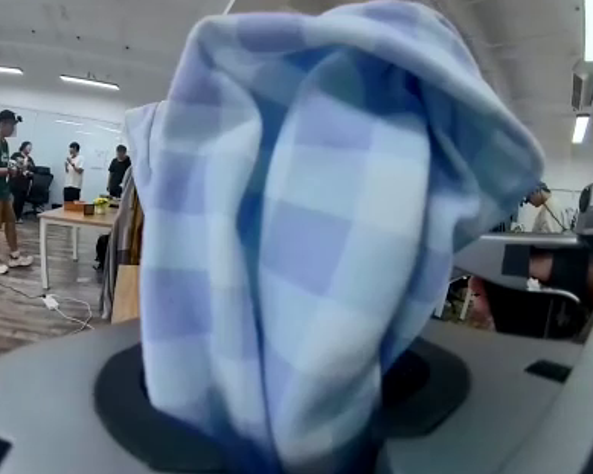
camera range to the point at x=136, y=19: 208 centimetres.
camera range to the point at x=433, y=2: 137 centimetres.
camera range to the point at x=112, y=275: 131 centimetres.
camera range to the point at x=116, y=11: 182 centimetres.
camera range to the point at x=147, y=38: 264 centimetres.
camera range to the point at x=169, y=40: 277 centimetres.
